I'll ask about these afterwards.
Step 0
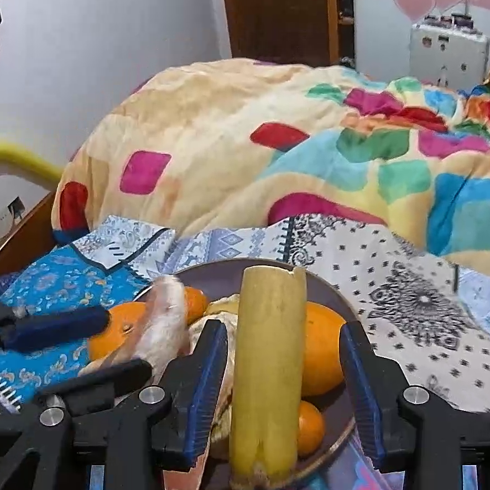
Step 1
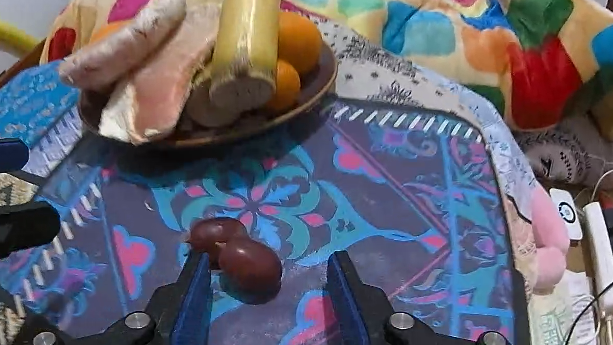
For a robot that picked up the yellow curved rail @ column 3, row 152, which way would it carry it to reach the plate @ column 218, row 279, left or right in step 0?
right
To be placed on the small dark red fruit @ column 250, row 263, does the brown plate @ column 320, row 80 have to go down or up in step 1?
down
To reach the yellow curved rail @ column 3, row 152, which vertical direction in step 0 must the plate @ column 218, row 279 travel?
up
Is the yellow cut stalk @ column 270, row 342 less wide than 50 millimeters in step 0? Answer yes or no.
yes
